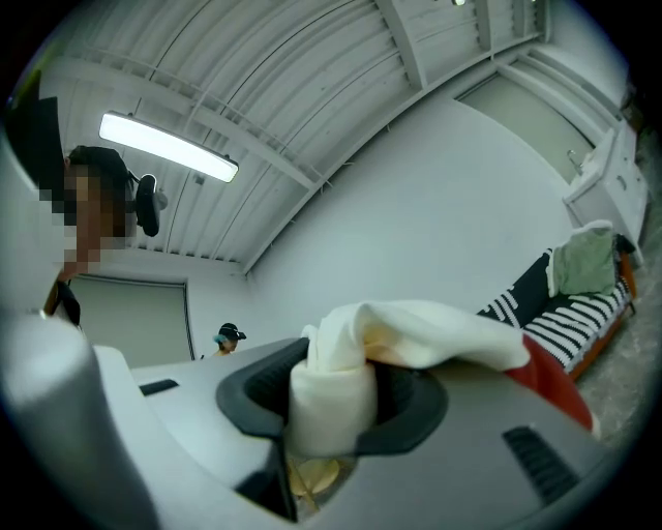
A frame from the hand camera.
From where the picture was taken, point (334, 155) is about one hundred thirty-three centimetres away.
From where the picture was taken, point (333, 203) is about one hundred forty-seven centimetres away.
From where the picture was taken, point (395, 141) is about one hundred nineteen centimetres away.
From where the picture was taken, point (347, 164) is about one hundred forty-four centimetres away.
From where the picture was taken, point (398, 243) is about one hundred eleven centimetres away.
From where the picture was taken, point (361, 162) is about one hundred thirty-six centimetres away.
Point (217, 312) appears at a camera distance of one hundred forty-three centimetres.
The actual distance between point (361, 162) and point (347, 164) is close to sixteen centimetres.
